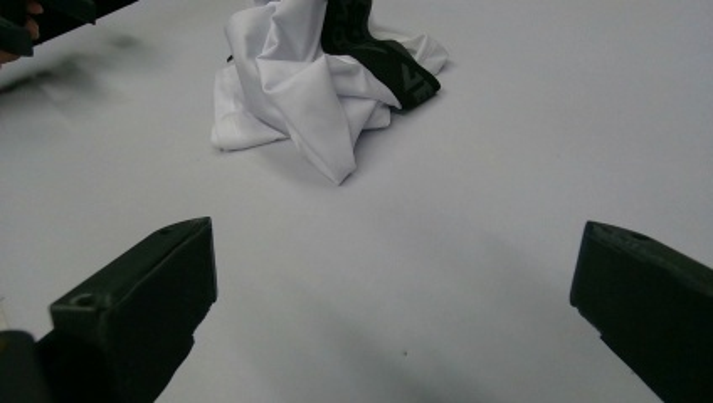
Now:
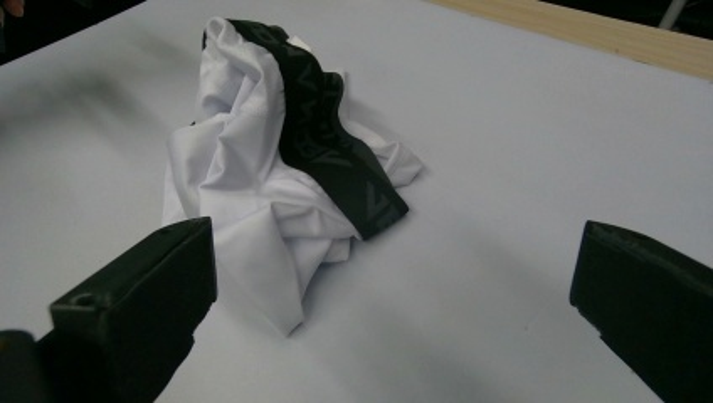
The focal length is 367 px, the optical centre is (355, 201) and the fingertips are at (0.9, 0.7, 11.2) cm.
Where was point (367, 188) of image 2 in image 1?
[402, 66]
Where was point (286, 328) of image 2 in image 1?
[339, 175]
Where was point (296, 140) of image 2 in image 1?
[335, 36]
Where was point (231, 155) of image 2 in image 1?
[282, 34]
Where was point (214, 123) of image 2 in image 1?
[266, 7]
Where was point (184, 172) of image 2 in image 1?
[242, 46]
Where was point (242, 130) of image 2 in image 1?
[293, 8]
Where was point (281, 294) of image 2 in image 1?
[336, 141]
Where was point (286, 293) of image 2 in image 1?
[340, 140]
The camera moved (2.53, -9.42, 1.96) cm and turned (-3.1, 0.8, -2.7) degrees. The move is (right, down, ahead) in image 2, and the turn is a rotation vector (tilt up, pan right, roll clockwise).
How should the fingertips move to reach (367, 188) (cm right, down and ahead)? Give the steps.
In image 1: (402, 66)
Lens distortion: small
With the camera's turn undone = (402, 66) rotated by (3.1, -0.8, 2.7) degrees = (405, 46)
Disparity in y = 46 − 188 = -142 px
Pixels from centre = 46 − 201 = -155 px
Depth = (focal length × move down − pixels from centre × move ahead) ÷ disparity = (367 × (-9.42) − (-155) × 1.96) ÷ (-142) = (-3457.14 − (-303.8)) ÷ (-142) = -3153.34 ÷ (-142) = 22.2 cm
Right of the camera = (x − centre x) × depth ÷ focal length = (367 − 355) × 22.2 ÷ 367 = 0.7 cm
Down from the camera = (y − centre y) × depth ÷ focal length = (188 − 201) × 22.2 ÷ 367 = -0.8 cm
Offset = (right, down, depth) − fingertips = (0.7, -0.8, 22.2) − (0.9, 0.7, 11.2) = (-0.2, -1.5, 11.0) cm
Would closing now pinch that exact spot? no
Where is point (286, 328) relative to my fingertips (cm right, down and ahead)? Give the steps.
In image 1: (339, 175)
Lens distortion: small
With the camera's turn undone = (339, 175) rotated by (3.1, -0.8, 2.7) degrees = (335, 154)
Disparity in y = 154 − 328 = -174 px
Pixels from centre = 154 − 201 = -47 px
Depth = (focal length × move down − pixels from centre × move ahead) ÷ disparity = (367 × (-9.42) − (-47) × 1.96) ÷ (-174) = (-3457.14 − (-92.12)) ÷ (-174) = -3365.02 ÷ (-174) = 19.3 cm
Right of the camera = (x − centre x) × depth ÷ focal length = (286 − 355) × 19.3 ÷ 367 = -3.6 cm
Down from the camera = (y − centre y) × depth ÷ focal length = (328 − 201) × 19.3 ÷ 367 = 6.7 cm
Offset = (right, down, depth) − fingertips = (-3.6, 6.7, 19.3) − (0.9, 0.7, 11.2) = (-4.5, 6.0, 8.1) cm
Would closing now pinch that exact spot? no
